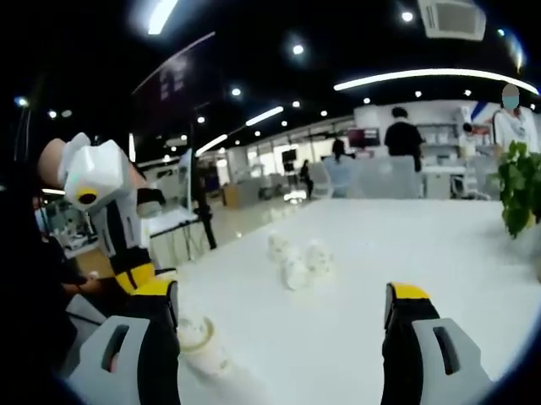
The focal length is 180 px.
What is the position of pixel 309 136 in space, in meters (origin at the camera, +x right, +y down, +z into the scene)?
(0.911, -2.093, 5.072)

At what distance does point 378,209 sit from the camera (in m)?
0.799

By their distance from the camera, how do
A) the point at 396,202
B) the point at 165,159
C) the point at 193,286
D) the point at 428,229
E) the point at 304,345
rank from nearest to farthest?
1. the point at 304,345
2. the point at 193,286
3. the point at 428,229
4. the point at 396,202
5. the point at 165,159

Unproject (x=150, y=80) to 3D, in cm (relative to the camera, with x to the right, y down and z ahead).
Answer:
(-62.2, -60.3, 52.9)

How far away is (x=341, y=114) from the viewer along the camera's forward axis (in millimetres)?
4594

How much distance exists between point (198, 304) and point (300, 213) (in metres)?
0.732

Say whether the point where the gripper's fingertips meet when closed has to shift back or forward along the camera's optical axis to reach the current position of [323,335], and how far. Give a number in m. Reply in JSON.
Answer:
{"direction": "forward", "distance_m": 0.100}

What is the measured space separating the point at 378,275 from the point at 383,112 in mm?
4931

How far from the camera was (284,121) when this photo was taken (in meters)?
5.055

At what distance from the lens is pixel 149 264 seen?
15.1cm

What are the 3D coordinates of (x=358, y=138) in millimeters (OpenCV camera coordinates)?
(1310, -1109, 2621)

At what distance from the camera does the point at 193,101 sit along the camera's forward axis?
515mm

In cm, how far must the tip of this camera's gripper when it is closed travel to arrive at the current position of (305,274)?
26.5

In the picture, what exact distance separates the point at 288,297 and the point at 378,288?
19.0 cm

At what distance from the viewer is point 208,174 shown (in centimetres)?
504.1

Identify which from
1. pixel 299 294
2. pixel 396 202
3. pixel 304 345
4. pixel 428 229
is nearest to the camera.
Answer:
pixel 304 345

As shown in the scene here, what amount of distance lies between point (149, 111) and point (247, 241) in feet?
2.484

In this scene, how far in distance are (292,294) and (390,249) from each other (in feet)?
1.002

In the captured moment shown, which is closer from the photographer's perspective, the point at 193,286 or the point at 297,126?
the point at 193,286

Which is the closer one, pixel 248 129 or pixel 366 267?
pixel 366 267

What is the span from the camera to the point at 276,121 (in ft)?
16.574

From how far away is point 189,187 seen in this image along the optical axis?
0.570m

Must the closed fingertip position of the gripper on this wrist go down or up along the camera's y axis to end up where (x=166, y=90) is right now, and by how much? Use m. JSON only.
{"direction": "up", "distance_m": 0.538}

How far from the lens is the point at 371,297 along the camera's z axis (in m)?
0.285

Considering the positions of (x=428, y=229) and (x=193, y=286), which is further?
(x=428, y=229)

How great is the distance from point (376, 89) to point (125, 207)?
504.3 centimetres

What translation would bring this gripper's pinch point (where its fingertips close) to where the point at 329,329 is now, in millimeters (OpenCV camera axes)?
(71, 150, 110)
